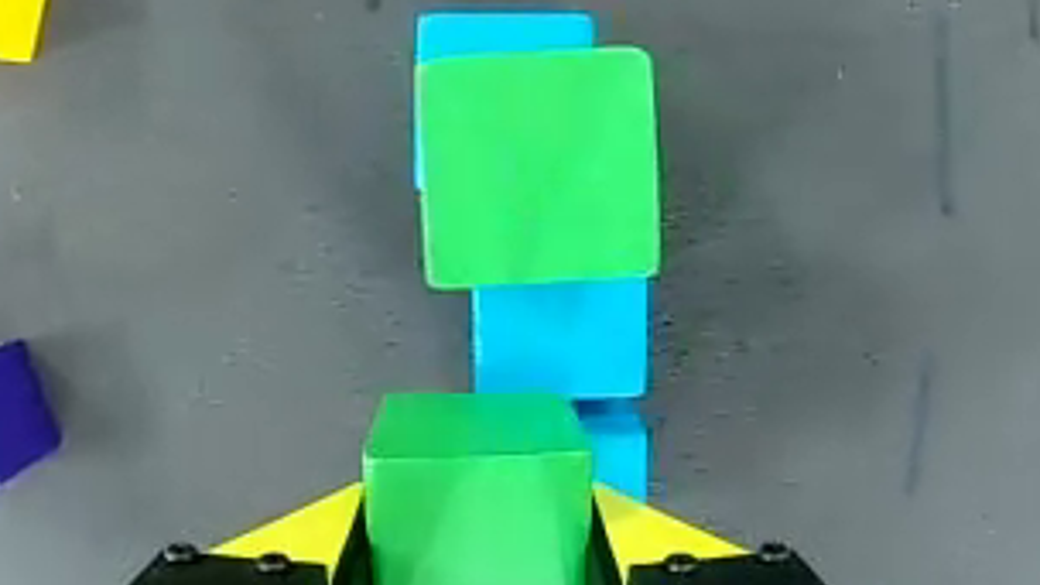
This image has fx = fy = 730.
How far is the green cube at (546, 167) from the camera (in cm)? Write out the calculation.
Actual span ≈ 2.8 cm
Edge pixels: (426, 174), (655, 161)
Span in the image = √((655 − 426)² + (174 − 161)²) = 229 px
Depth = focal length × actual span / span in the image = 730 × 2.8 / 229 = 8.9 cm
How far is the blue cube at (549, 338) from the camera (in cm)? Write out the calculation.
Actual span ≈ 2.9 cm
Edge pixels: (473, 338), (648, 338)
Span in the image = 648 − 473 = 175 px
Depth = focal length × actual span / span in the image = 730 × 2.9 / 175 = 12.1 cm
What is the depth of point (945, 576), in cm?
15.2
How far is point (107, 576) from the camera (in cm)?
16.0
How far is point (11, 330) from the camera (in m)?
0.155
